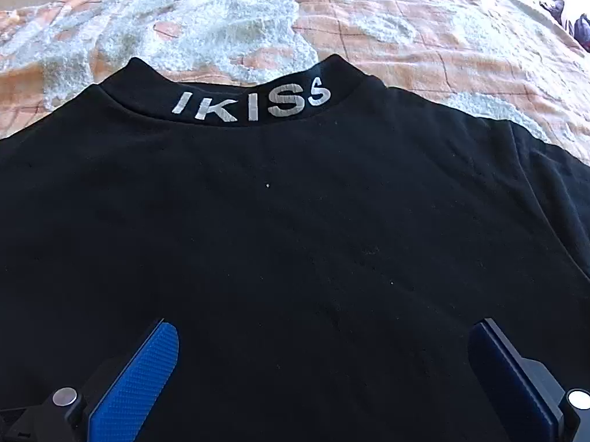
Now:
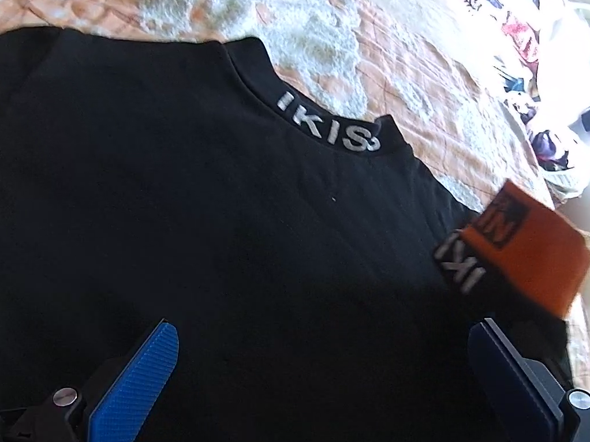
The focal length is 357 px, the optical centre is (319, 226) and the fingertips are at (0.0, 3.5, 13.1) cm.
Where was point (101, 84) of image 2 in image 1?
out of view
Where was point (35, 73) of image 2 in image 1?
out of view
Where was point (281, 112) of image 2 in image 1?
[178, 117]
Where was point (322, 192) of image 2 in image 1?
[245, 180]
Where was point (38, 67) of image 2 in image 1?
out of view
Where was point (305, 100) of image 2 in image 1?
[214, 89]
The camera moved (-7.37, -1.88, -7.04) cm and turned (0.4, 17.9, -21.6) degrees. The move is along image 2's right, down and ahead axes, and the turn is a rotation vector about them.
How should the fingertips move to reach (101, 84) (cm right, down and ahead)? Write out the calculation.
Match in image 1: out of view, so can't triangulate
Depth: about 14.7 cm
Right of the camera: about -11.2 cm
Down from the camera: about -7.3 cm
From the fingertips = (right, down, depth) - fingertips = (-11.2, -7.3, 14.7) - (0.0, 3.5, 13.1) = (-11.2, -10.8, 1.6) cm
Would the fingertips close on that exact spot? no
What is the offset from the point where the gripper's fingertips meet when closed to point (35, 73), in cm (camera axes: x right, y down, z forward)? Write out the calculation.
Match in image 1: out of view, so can't triangulate
Depth: about 12.3 cm
Right of the camera: about -14.2 cm
Down from the camera: about -7.6 cm
From the fingertips = (right, down, depth) - fingertips = (-14.2, -7.6, 12.3) - (0.0, 3.5, 13.1) = (-14.2, -11.1, -0.8) cm
Would the fingertips close on that exact spot? no
